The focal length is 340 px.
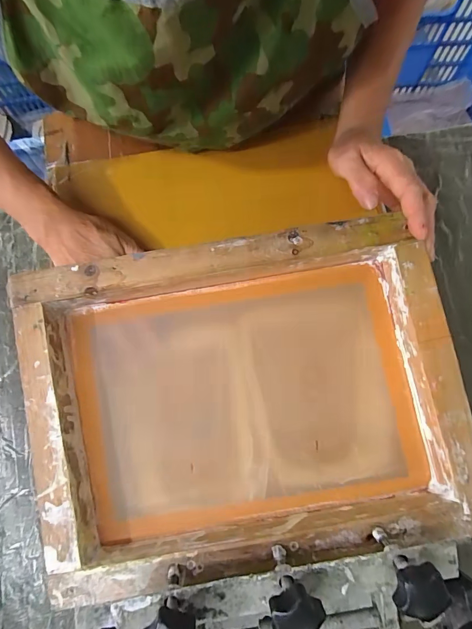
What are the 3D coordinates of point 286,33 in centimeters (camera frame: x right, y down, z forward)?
(3.2, -17.6, 23.5)

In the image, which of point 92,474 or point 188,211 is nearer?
point 92,474

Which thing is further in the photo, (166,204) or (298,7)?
(166,204)

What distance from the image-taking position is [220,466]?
28.5 cm

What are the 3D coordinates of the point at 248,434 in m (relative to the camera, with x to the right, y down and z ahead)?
(0.011, 0.109, 0.293)

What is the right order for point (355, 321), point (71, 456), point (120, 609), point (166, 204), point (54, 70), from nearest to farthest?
1. point (120, 609)
2. point (54, 70)
3. point (71, 456)
4. point (355, 321)
5. point (166, 204)

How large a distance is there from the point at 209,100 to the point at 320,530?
1.128 ft

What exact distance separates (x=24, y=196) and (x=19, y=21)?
0.477ft

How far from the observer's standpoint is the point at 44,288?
0.289 metres

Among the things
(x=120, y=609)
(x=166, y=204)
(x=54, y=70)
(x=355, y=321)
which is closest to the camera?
(x=120, y=609)

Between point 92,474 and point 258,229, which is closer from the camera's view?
point 92,474

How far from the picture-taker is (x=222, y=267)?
0.291m

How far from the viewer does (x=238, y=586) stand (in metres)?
0.215

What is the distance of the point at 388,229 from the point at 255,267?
4.58 inches

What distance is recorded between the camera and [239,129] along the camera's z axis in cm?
33.1

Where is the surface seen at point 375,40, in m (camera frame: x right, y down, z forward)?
(0.126, -0.245, 0.334)

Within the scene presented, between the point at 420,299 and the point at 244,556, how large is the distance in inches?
9.87

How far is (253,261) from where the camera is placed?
0.294m

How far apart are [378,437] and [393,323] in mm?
104

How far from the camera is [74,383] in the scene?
0.299m

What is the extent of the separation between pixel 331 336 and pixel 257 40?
224mm

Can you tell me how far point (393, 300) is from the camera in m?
0.305

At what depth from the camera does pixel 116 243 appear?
0.336 meters
